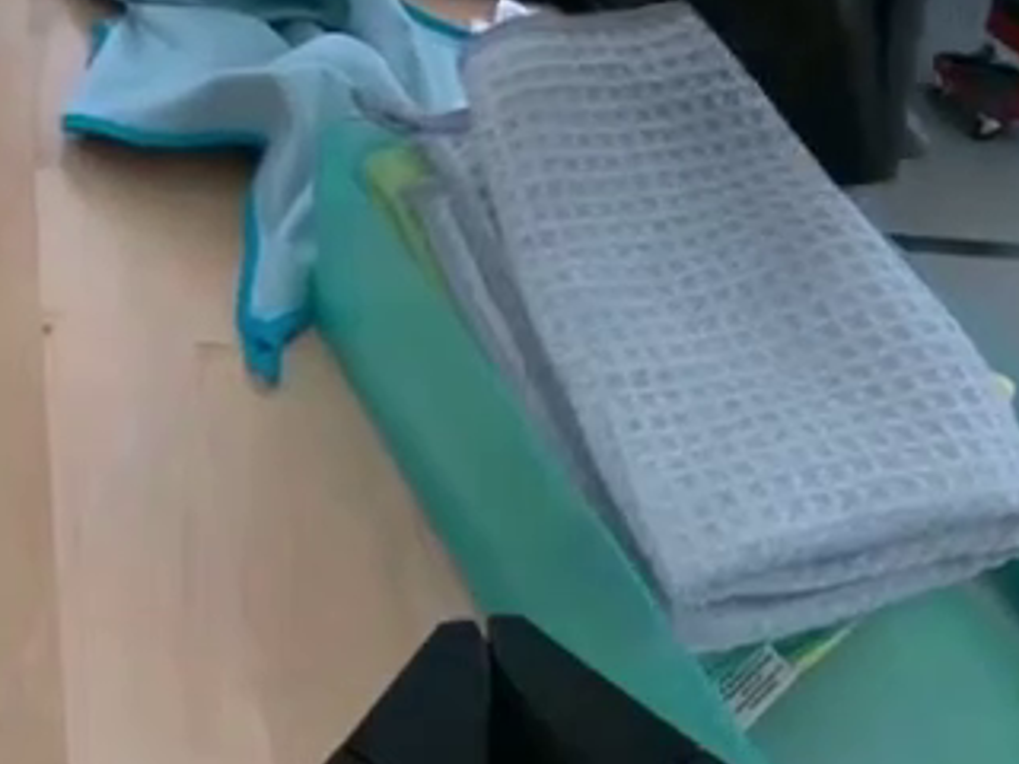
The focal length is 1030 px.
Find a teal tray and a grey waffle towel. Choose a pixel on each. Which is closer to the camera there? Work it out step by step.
Teal tray: pixel (991, 679), depth ≈ 30.8 cm
Grey waffle towel: pixel (743, 364), depth ≈ 25.1 cm
Depths: 25.1 < 30.8
Answer: grey waffle towel
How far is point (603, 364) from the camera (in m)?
0.252
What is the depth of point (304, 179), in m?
0.359
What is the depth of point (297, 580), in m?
0.282
